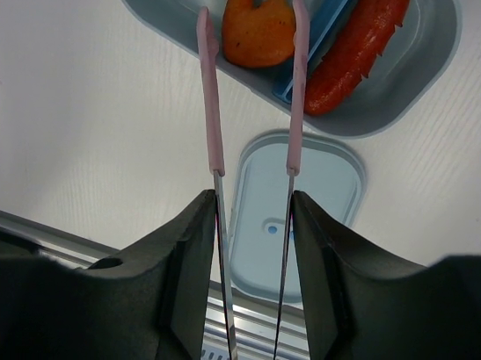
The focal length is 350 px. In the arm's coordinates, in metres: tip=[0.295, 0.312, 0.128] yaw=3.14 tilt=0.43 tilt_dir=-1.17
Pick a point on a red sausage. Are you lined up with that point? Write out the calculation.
Red sausage: at (382, 6)
Spot straight below the gripper: (284, 106)
Offset right in the image ~ 0.055 m
Offset up in the image ~ 0.070 m
Image right, in the arm's axes = (cos(yaw), sin(yaw)) = (cos(3.14), sin(3.14)) = (-1.000, 0.002)
Image up, in the arm's axes = (-sin(yaw), cos(yaw)) = (-0.002, -1.000)
Move = offset right * image right + offset up * image up = 0.055 * (-1.000, 0.002) + 0.070 * (-0.002, -1.000) = (-0.055, -0.070) m
New position = tip + move = (0.295, 0.312) + (-0.055, -0.070) = (0.240, 0.242) m
Distance to move = sqrt((-0.055)**2 + (-0.070)**2) = 0.089 m
Lined up (within 0.02 m)? 0.089 >= 0.02, so no
